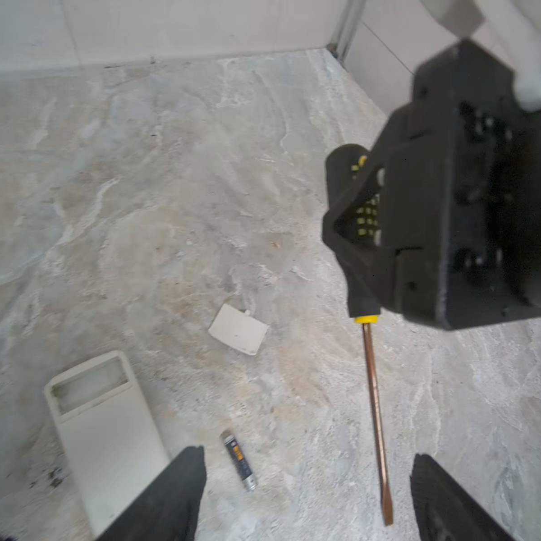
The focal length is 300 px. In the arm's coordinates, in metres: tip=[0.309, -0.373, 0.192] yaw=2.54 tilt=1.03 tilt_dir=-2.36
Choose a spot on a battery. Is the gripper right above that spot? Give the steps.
Battery: at (231, 442)
Spot straight below the gripper: (237, 473)
Error right in the image ~ -0.008 m
Error up in the image ~ 0.022 m
Image right, in the arm's axes = (cos(yaw), sin(yaw)) = (cos(2.54), sin(2.54)) = (-0.824, 0.566)
Image up, in the arm's axes = (-sin(yaw), cos(yaw)) = (-0.566, -0.824)
Move = error right * image right + error up * image up = -0.008 * (-0.824, 0.566) + 0.022 * (-0.566, -0.824) = (-0.006, -0.023) m
Goal = tip + move = (0.309, -0.373) + (-0.006, -0.023) = (0.303, -0.396) m
Distance to move = sqrt((-0.006)**2 + (-0.023)**2) = 0.024 m
Lined up (within 0.02 m)? 0.024 >= 0.02, so no
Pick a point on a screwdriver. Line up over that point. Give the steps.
Screwdriver: at (345, 160)
Spot straight below the gripper: (237, 473)
Error right in the image ~ 0.024 m
Error up in the image ~ 0.140 m
Image right, in the arm's axes = (cos(yaw), sin(yaw)) = (cos(2.54), sin(2.54)) = (-0.824, 0.566)
Image up, in the arm's axes = (-sin(yaw), cos(yaw)) = (-0.566, -0.824)
Move = error right * image right + error up * image up = 0.024 * (-0.824, 0.566) + 0.140 * (-0.566, -0.824) = (-0.099, -0.102) m
Goal = tip + move = (0.309, -0.373) + (-0.099, -0.102) = (0.210, -0.475) m
Distance to move = sqrt((-0.099)**2 + (-0.102)**2) = 0.142 m
Lined up to begin with (within 0.02 m)? 0.142 >= 0.02, so no
